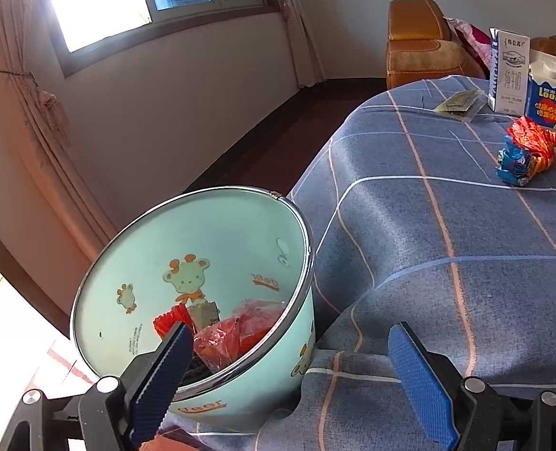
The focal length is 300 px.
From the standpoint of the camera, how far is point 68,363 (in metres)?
0.897

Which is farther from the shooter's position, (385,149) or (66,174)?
(66,174)

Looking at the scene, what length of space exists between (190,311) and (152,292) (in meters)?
0.052

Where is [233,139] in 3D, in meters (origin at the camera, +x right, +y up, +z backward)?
(-0.269, 0.526, -1.731)

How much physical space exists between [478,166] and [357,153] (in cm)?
12.0

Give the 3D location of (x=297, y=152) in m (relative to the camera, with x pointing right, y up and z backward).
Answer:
(0.116, 0.440, -1.729)

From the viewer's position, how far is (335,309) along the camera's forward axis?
30.0cm

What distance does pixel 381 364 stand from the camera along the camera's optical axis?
16.3 centimetres

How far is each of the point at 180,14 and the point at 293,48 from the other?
3.961 ft

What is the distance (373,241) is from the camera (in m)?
0.211

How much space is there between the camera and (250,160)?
1.768 meters

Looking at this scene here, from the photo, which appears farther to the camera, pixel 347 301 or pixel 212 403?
pixel 347 301

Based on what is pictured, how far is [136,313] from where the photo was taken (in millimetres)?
295

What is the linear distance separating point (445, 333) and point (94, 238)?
1.012 m

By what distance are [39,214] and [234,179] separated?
1066 mm

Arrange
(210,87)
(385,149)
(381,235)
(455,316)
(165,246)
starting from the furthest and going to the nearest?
(210,87)
(165,246)
(385,149)
(381,235)
(455,316)

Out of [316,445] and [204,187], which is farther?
[204,187]

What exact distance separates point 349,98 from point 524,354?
2579mm

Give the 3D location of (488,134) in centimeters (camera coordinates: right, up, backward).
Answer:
(25.0, 11.5, -27.7)

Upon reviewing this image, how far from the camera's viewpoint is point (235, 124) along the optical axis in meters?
1.726

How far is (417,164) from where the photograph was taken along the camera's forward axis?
0.237 metres

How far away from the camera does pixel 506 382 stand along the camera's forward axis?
0.325ft

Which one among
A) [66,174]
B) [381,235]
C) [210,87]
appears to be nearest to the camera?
[381,235]
